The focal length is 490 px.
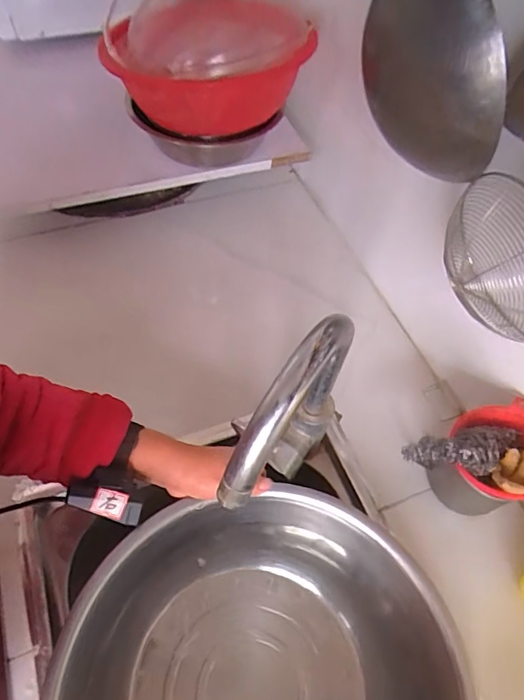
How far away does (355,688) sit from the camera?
501 mm

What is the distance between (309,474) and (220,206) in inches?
18.99

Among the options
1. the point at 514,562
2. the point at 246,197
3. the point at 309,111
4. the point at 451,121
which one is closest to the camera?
the point at 451,121

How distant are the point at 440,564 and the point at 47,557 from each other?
0.475 meters

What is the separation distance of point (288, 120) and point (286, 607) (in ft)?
2.232

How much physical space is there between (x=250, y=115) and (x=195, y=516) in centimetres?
49.6

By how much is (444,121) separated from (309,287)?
37.0 centimetres

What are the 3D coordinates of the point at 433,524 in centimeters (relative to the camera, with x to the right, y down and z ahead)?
(22.1, 22.4, 62.2)

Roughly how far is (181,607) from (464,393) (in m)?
0.426

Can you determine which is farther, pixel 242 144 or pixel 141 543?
pixel 242 144

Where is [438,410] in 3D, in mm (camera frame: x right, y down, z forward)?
(233, 80, 644)

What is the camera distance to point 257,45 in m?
0.643

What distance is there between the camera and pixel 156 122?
65.2 centimetres

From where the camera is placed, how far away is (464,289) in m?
0.471

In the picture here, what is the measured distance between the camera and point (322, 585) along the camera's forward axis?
0.538 metres

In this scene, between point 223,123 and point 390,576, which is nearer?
point 390,576

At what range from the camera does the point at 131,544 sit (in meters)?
0.443

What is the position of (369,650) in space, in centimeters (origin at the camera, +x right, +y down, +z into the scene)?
(11.4, 31.6, 50.6)

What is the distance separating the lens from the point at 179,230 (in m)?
0.787

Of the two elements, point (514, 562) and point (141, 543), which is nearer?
point (141, 543)

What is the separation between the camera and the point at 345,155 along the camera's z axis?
744 mm

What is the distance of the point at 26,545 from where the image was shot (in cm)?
52.5

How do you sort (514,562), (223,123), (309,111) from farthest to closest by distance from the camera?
1. (309,111)
2. (223,123)
3. (514,562)
